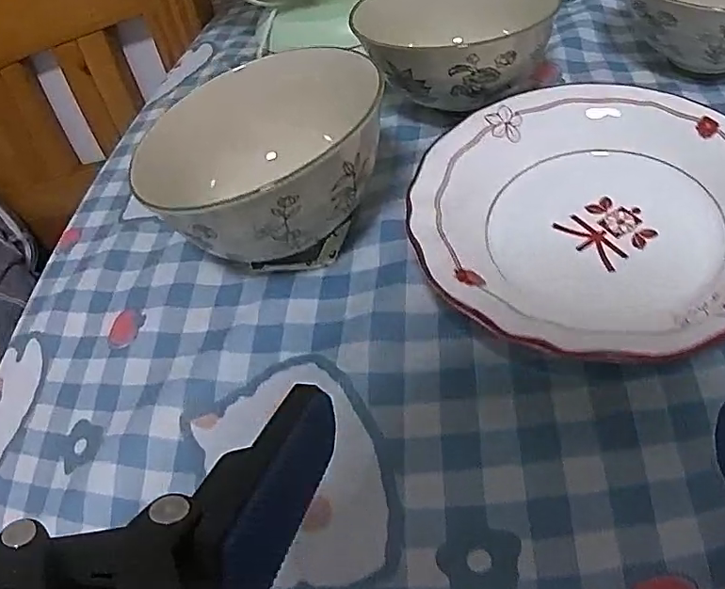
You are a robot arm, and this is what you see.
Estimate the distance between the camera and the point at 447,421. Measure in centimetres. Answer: About 21.6 cm.
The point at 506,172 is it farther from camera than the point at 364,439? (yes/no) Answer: Yes.
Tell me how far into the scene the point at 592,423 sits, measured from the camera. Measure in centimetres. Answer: Roughly 19.9 cm.
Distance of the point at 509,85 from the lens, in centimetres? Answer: Around 29.9 cm.
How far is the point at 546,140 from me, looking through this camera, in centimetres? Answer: 28.3 cm.
